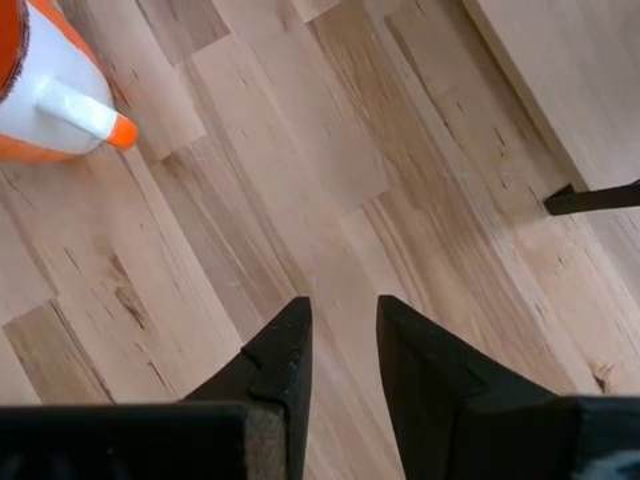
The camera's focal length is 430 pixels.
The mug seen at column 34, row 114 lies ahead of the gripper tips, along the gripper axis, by 10 cm.
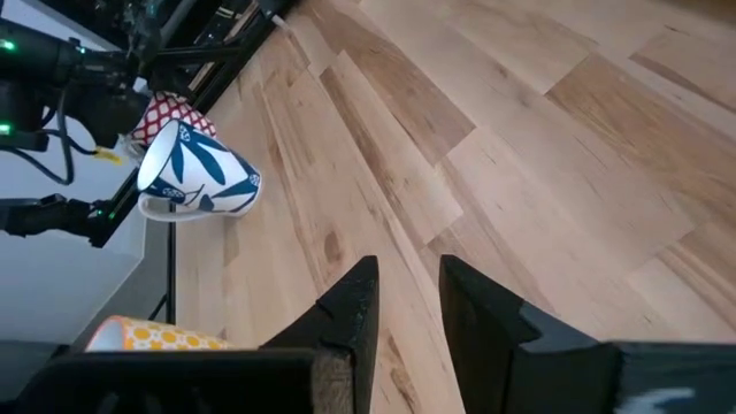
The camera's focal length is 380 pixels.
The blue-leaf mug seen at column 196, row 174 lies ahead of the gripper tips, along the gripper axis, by 26 cm.
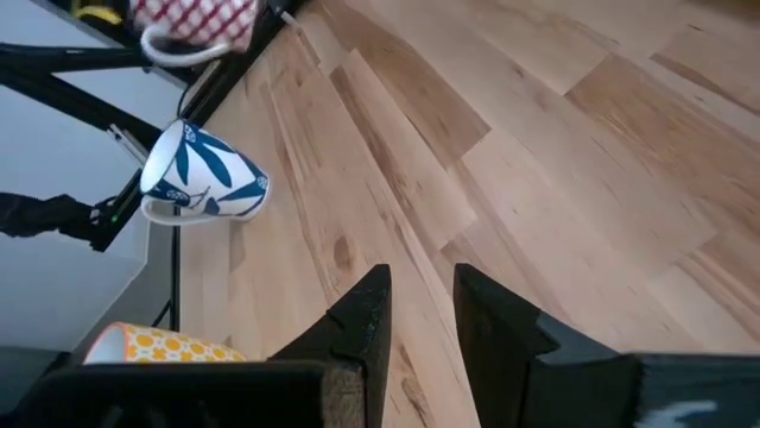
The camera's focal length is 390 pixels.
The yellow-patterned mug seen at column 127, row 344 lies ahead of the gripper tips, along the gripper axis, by 12 cm.
